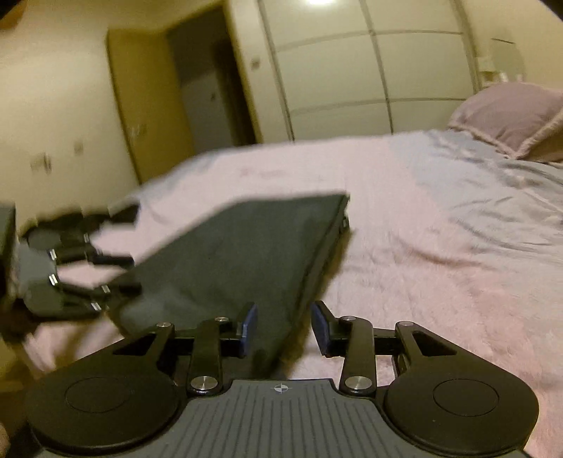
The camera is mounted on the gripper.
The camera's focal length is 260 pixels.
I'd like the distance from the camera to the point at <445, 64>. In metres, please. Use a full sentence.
The distance between the lens and the point at <445, 64> is 1.335 m.

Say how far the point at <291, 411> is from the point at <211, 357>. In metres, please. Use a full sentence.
The actual distance between the point at <291, 411> and the point at <211, 357> is close to 0.031 m.

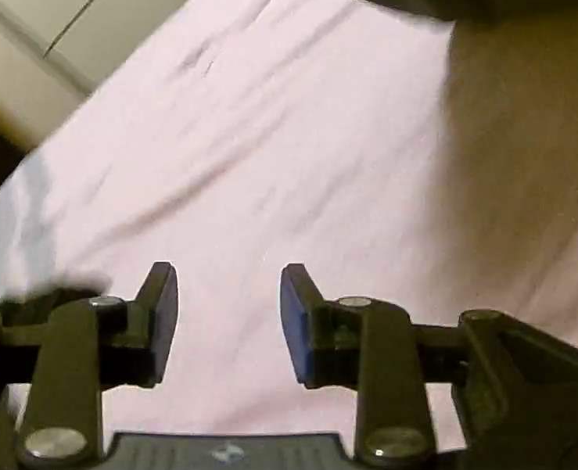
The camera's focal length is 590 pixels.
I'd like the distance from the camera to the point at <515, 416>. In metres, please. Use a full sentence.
The distance between the lens and the point at <515, 416> is 0.069 m.

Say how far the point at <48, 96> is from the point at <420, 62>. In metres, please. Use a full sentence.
The actual distance between the point at <48, 96> and the point at <420, 62> is close to 1.976 m.

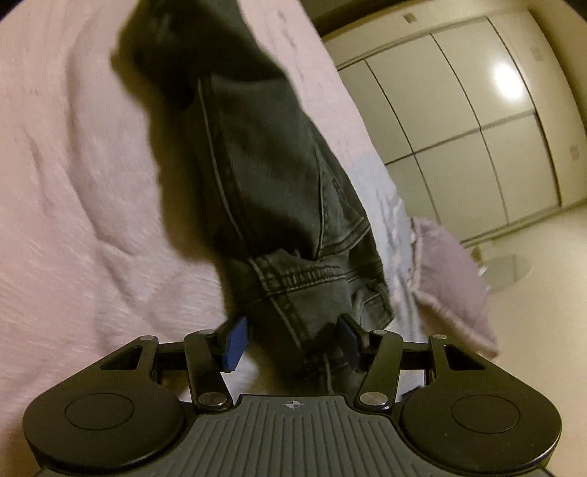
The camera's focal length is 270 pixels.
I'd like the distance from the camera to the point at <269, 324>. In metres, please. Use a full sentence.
The distance between the lens and the point at <269, 324> is 0.133 m.

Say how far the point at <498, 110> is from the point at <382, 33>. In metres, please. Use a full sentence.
The actual distance between the point at <498, 110> and the point at <382, 33> is close to 1.015 m.

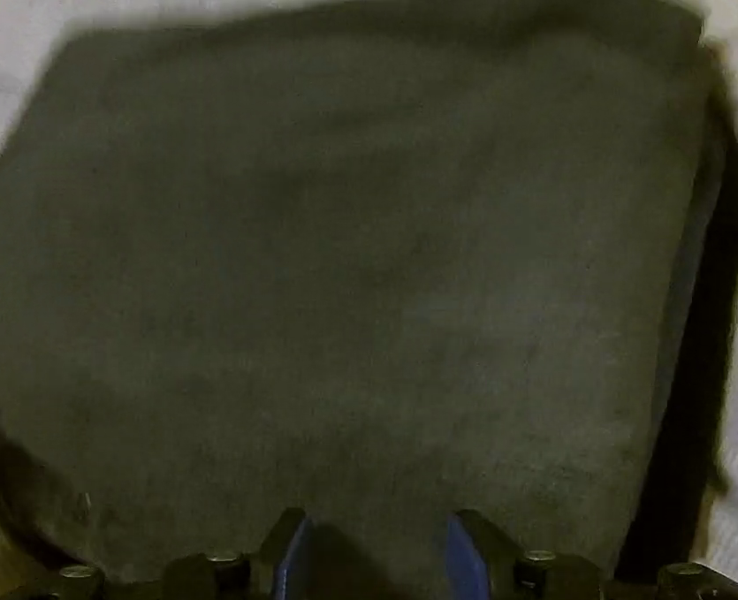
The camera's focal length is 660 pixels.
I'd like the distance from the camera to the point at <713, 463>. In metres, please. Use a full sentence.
The distance between the lens and the point at <713, 463> is 0.188 m.

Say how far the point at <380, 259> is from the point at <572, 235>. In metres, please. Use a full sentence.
The actual distance between the point at <380, 259> and the point at <572, 235> is close to 0.051 m.

